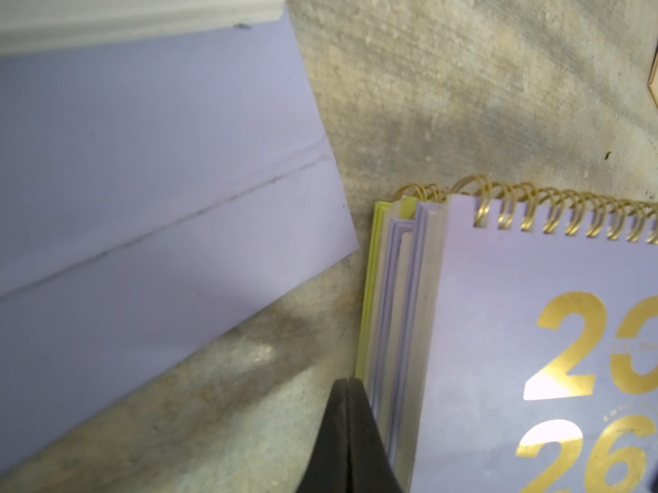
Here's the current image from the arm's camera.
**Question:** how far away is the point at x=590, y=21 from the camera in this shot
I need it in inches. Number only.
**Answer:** 6.7

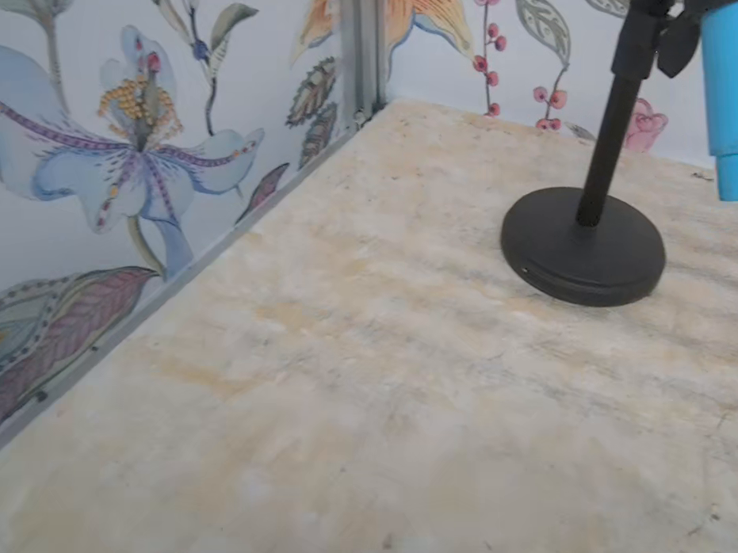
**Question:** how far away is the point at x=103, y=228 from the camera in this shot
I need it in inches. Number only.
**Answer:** 14.1

